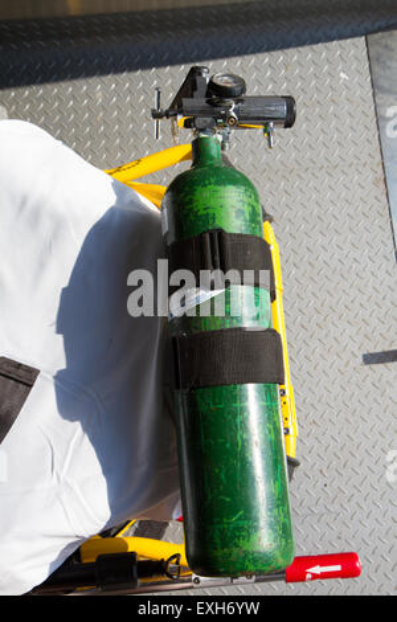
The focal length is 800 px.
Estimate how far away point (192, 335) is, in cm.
80.9
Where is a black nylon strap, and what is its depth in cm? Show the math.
Position in the image: (228, 357)
Edge pixels: (175, 361), (282, 355)
Span in pixels = √((282 − 175)² + (361 − 355)²) = 107 px
Actual span ≈ 10.7 cm
Depth = focal length × actual span ÷ span in pixels = 800 × 10.7 ÷ 107 = 80.0 cm
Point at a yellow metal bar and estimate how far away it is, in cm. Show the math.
Position in the image: (282, 328)
Edge pixels: (269, 222), (293, 455)
Span in pixels = √((293 − 269)² + (455 − 222)²) = 234 px
Actual span ≈ 29.8 cm
Depth = focal length × actual span ÷ span in pixels = 800 × 29.8 ÷ 234 = 101.9 cm
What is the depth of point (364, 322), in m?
1.265
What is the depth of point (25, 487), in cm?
78.9
